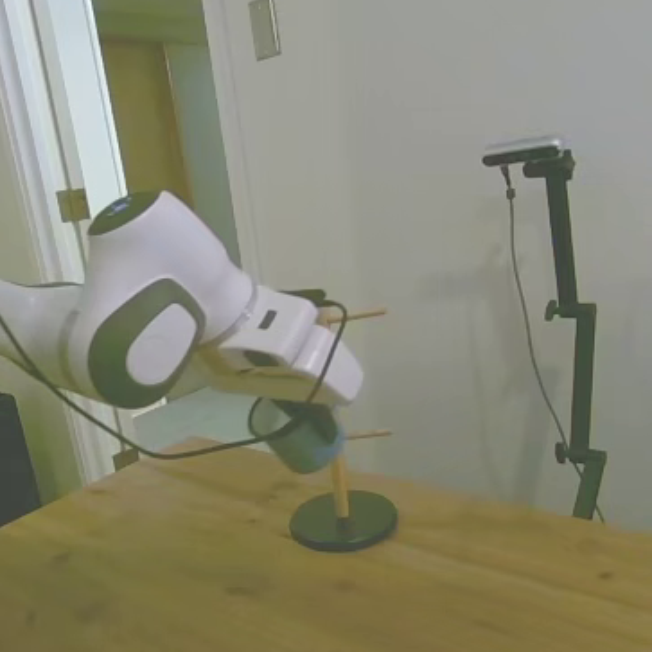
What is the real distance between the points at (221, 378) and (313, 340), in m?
0.147
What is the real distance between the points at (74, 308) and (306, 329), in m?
0.194
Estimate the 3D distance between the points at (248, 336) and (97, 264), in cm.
14.3
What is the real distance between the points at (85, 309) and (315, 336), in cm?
19.9
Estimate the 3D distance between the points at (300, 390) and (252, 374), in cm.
5.5
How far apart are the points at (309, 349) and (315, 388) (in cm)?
4.9
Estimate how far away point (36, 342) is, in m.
0.595
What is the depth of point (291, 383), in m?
0.668
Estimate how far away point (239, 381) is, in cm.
72.0
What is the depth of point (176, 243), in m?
0.565
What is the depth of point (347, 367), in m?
0.642
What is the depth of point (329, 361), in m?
0.627
